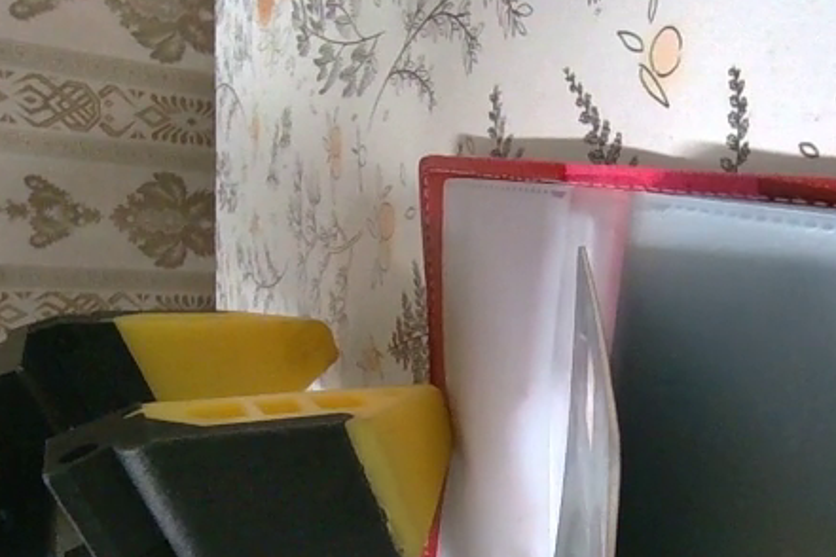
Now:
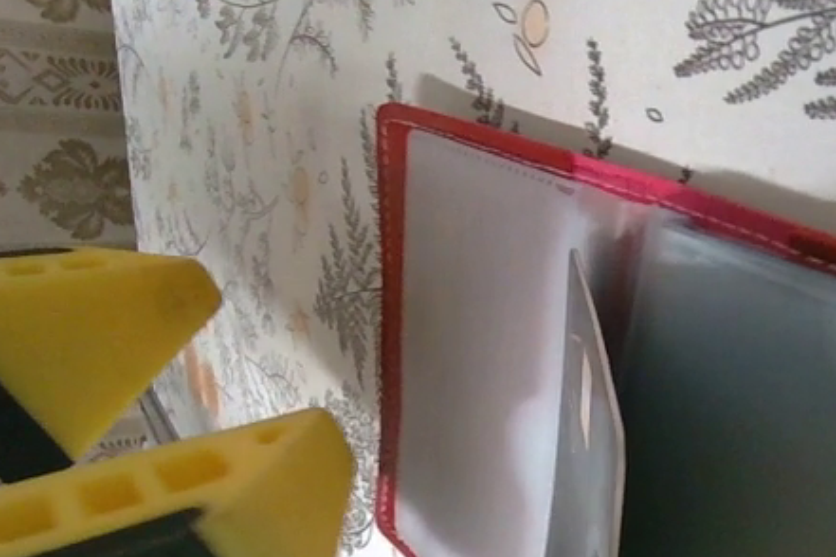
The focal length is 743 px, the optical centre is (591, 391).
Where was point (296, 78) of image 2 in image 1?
[391, 113]
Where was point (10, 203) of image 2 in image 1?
[102, 230]
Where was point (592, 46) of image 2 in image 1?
[734, 74]
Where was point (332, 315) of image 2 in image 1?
[408, 355]
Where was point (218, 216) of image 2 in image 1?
[298, 250]
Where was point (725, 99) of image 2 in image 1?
out of view
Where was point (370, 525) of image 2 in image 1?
out of view
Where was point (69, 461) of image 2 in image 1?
hidden
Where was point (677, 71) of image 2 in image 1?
out of view
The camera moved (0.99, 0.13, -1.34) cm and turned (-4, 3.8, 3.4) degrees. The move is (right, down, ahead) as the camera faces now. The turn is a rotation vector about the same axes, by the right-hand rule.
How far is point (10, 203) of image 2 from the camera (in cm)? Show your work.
Match in image 1: (102, 230)
Lens distortion: too large to triangulate
Depth ≈ 49.3 cm
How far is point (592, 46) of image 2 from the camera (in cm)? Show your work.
Match in image 1: (734, 74)
Lens distortion: small
Corrected for the turn = (734, 74) rotated by (4, -3.8, -3.4) degrees = (666, 7)
Shift in x = 666 - 592 = 74 px
Pixels from centre = 666 - 591 = 75 px
Depth = (focal length × move right - pixels from centre × move ahead) / shift = (743 × 0.99 - 75 × (-1.34)) / 74 = (735.57 - (-100.5)) / 74 = 836.07 / 74 = 11.3 cm
